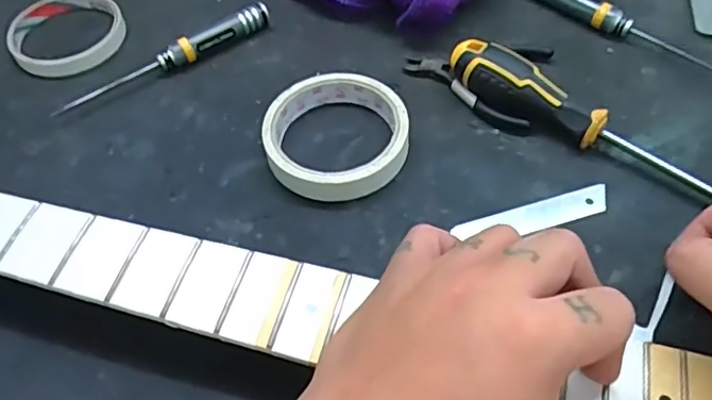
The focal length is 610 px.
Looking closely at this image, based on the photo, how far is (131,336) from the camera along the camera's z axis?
0.304 metres

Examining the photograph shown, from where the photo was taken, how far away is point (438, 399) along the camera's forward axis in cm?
21.8

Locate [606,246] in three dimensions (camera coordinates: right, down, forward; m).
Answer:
(0.143, 0.026, 0.347)

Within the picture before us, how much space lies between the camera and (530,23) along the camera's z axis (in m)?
0.457

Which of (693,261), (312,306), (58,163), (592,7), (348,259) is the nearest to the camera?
(693,261)

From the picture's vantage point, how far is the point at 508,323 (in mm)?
221

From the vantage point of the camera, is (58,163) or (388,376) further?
(58,163)

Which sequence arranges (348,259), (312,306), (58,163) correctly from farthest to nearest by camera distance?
(58,163) > (348,259) > (312,306)

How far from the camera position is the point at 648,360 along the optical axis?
279 mm

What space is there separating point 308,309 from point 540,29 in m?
0.288

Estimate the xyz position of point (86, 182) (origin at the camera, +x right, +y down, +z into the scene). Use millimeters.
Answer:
(-173, -11, 391)

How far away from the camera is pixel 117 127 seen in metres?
0.411

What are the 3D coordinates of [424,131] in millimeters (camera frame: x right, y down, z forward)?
(45, -45, 403)

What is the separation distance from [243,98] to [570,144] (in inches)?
8.74

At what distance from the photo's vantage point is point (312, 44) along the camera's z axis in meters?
0.458

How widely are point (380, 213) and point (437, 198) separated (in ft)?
0.118

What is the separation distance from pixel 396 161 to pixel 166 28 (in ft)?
0.733

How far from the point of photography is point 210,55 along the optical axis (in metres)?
0.450

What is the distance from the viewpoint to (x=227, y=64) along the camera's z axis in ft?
1.470

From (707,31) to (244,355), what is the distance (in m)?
0.395

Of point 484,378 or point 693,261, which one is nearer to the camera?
point 484,378

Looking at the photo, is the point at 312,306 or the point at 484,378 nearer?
the point at 484,378

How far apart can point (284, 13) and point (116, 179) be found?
0.186m
